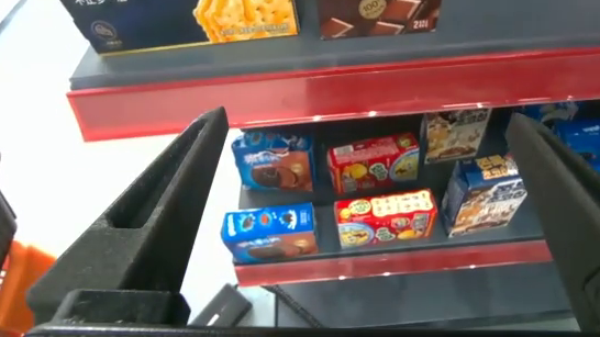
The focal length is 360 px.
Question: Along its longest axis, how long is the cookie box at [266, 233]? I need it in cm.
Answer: 13.5 cm

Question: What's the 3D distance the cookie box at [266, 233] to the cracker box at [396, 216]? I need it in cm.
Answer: 19.7 cm

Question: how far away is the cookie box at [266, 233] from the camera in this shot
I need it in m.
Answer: 0.536 m

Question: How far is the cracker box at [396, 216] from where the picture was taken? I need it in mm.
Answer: 549 mm

